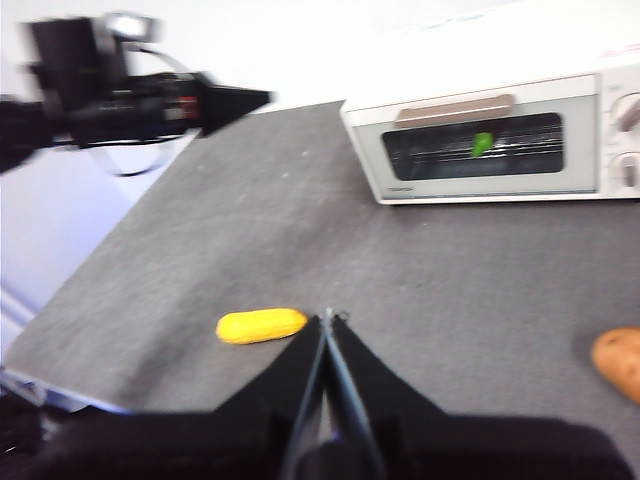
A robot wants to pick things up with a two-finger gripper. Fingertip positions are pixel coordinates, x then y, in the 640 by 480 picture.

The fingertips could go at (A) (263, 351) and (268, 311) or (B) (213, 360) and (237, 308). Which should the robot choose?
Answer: A

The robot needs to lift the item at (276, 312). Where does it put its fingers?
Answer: [[240, 361], [260, 308]]

